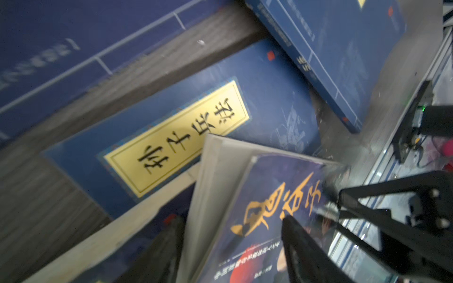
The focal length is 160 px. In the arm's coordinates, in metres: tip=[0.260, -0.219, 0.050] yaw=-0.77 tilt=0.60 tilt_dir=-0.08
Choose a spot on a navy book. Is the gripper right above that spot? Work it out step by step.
Navy book: pixel (246, 99)
Where the gripper would land: (230, 226)
Offset right in the image ≈ 0.029 m
Offset up in the image ≈ 0.074 m
Image right, in the arm's axes = (cos(yaw), sin(yaw)) = (cos(-0.77), sin(-0.77)) = (0.718, -0.696)
Image up, in the arm's axes = (-sin(yaw), cos(yaw)) = (0.696, 0.718)
Move = offset right · image right + offset up · image up = 0.029 · (0.718, -0.696) + 0.074 · (0.696, 0.718) = (0.072, 0.033) m
Target = tip + move = (0.260, -0.219) + (0.072, 0.033) = (0.332, -0.186) m
Distance to move = √(0.072² + 0.033²) = 0.079 m
Lined up (within 0.02 m)? 0.079 ≥ 0.02, so no
